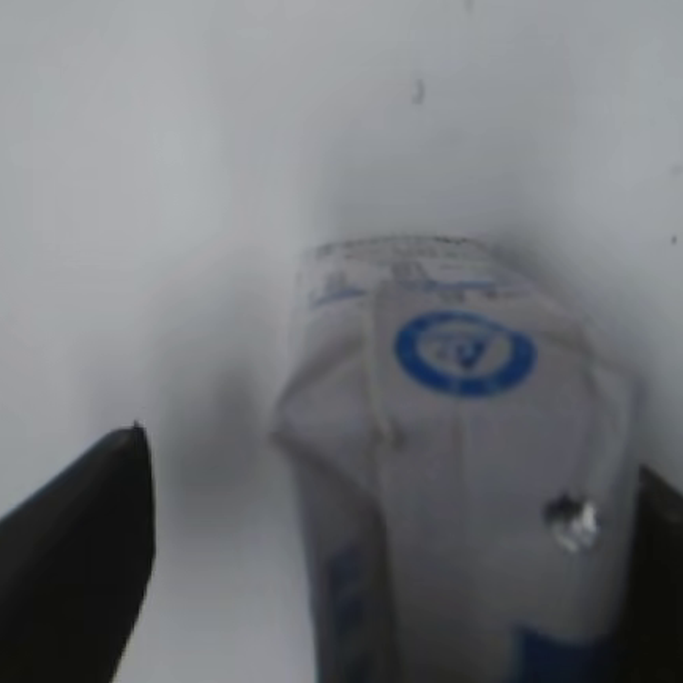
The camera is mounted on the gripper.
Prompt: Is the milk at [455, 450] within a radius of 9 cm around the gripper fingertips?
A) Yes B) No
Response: A

